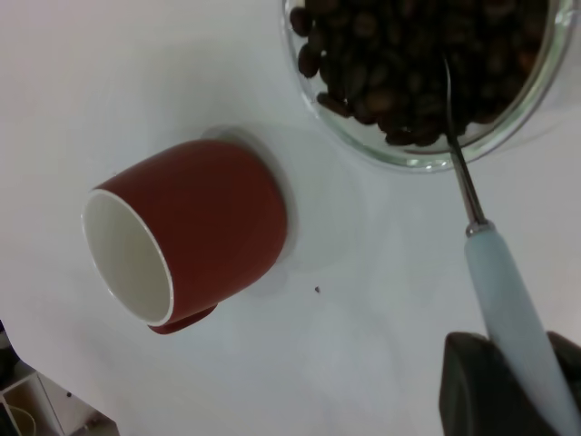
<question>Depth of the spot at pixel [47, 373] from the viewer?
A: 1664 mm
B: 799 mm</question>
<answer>B</answer>
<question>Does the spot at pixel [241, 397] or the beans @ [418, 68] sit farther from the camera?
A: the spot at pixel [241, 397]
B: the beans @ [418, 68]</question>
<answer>A</answer>
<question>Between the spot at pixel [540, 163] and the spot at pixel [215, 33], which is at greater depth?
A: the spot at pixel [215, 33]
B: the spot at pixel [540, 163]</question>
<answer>A</answer>
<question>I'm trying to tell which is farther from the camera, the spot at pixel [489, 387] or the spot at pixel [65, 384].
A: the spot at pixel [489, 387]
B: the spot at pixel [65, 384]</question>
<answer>B</answer>
